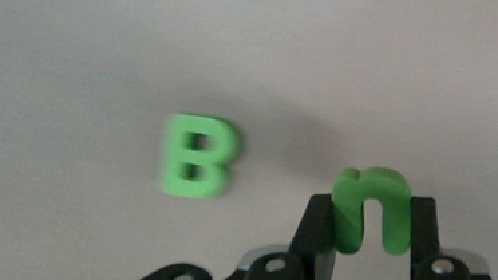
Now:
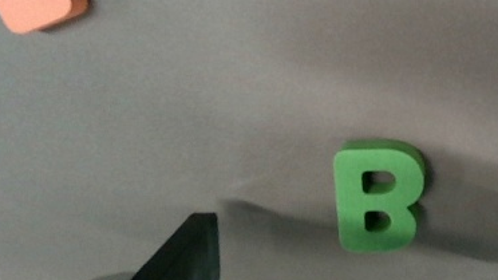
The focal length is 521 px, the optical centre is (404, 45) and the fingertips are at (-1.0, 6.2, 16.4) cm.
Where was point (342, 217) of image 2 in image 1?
[169, 167]
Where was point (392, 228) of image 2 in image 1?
[207, 179]
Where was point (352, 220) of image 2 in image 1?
[177, 170]
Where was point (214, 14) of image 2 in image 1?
[108, 3]
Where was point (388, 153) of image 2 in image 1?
[210, 121]
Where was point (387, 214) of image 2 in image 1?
[204, 167]
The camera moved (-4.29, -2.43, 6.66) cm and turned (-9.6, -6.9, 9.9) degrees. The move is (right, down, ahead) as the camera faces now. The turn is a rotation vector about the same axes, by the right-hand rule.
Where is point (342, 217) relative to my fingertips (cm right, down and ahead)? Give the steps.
Match in image 1: (169, 167)
Lens distortion: small
With the camera's turn undone = (169, 167) rotated by (9.6, 6.9, -9.9) degrees = (261, 105)
Shift in y = 105 - 217 = -112 px
Pixels from centre = 105 - 45 = 60 px
Depth = (focal length * move down - pixels from centre * move ahead) / shift = (521 * (-2.43) - 60 * 6.66) / (-112) = (-1266.03 - 399.6) / (-112) = -1665.63 / (-112) = 14.9 cm
Right of the camera = (x - centre x) * depth / focal length = (342 - 404) * 14.9 / 521 = -1.8 cm
Down from the camera = (y - centre y) * depth / focal length = (217 - 45) * 14.9 / 521 = 4.9 cm
From the fingertips = (right, down, depth) - fingertips = (-1.8, 4.9, 14.9) - (-1.0, 6.2, 16.4) = (-0.8, -1.3, -1.5) cm
Between the fingers? maybe
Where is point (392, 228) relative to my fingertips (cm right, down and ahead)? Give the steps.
Match in image 1: (207, 179)
Lens distortion: small
With the camera's turn undone = (207, 179) rotated by (9.6, 6.9, -9.9) degrees = (297, 111)
Shift in y = 111 - 228 = -117 px
Pixels from centre = 111 - 45 = 66 px
Depth = (focal length * move down - pixels from centre * move ahead) / shift = (521 * (-2.43) - 66 * 6.66) / (-117) = (-1266.03 - 439.56) / (-117) = -1705.59 / (-117) = 14.6 cm
Right of the camera = (x - centre x) * depth / focal length = (392 - 404) * 14.6 / 521 = -0.3 cm
Down from the camera = (y - centre y) * depth / focal length = (228 - 45) * 14.6 / 521 = 5.1 cm
From the fingertips = (right, down, depth) - fingertips = (-0.3, 5.1, 14.6) - (-1.0, 6.2, 16.4) = (0.7, -1.1, -1.8) cm
Between the fingers? maybe
